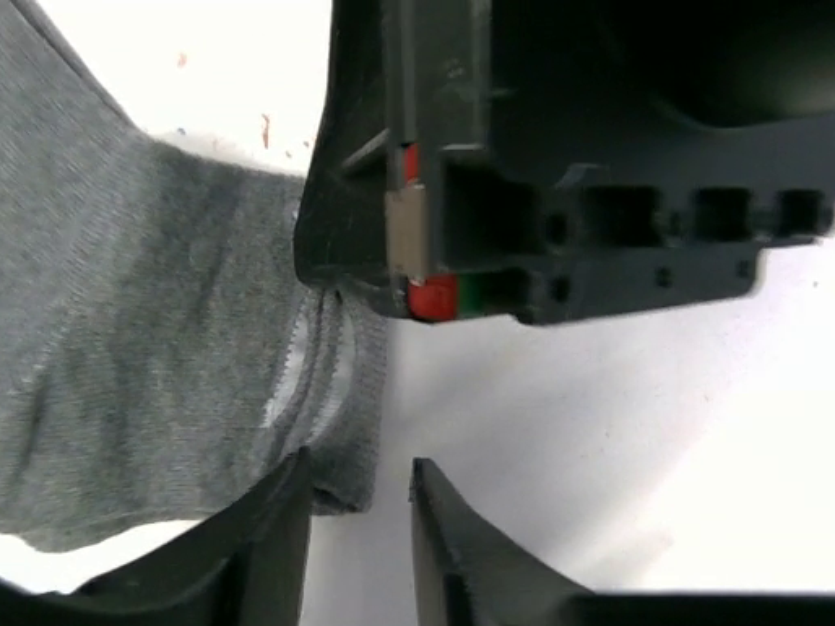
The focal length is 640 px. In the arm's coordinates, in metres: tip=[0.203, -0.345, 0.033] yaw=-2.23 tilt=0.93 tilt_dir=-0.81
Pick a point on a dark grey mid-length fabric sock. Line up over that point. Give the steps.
Dark grey mid-length fabric sock: at (101, 348)
Going straight down, the gripper lands at: (349, 463)
Gap right in the picture ≈ -0.063 m
Gap up in the picture ≈ 0.028 m
Picture right, in the arm's axes = (cos(yaw), sin(yaw)) = (cos(-2.23), sin(-2.23)) = (-0.612, -0.790)
Picture up, in the arm's axes = (-sin(yaw), cos(yaw)) = (0.790, -0.612)
Move = gap right × picture right + gap up × picture up = -0.063 × (-0.612, -0.790) + 0.028 × (0.790, -0.612) = (0.061, 0.033) m
Target = tip + move = (0.203, -0.345) + (0.061, 0.033) = (0.264, -0.312) m
Distance to move = √(0.061² + 0.033²) = 0.069 m
Lined up before the move (within 0.02 m)? 0.069 ≥ 0.02, so no
